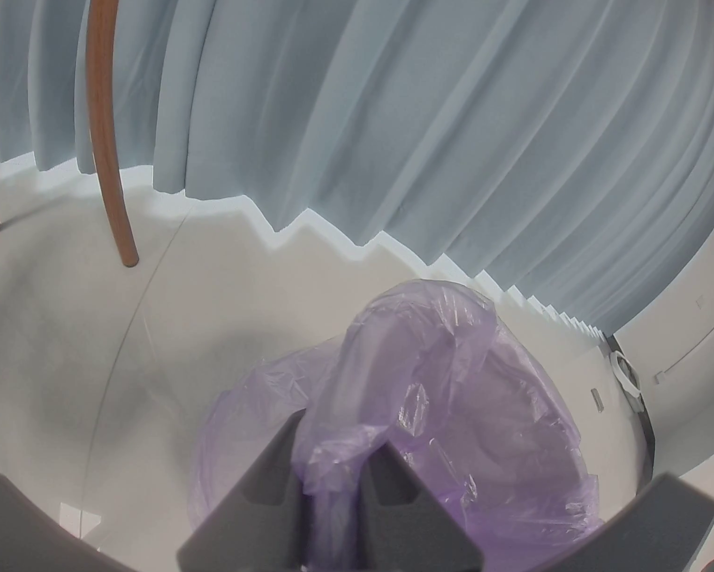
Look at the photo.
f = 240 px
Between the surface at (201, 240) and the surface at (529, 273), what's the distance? 40.1in
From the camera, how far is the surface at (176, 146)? 12.3in
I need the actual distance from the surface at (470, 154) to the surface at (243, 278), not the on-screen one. 20.4in
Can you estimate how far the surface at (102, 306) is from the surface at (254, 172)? 14.5in
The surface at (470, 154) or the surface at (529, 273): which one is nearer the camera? the surface at (470, 154)
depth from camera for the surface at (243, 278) 14.7in
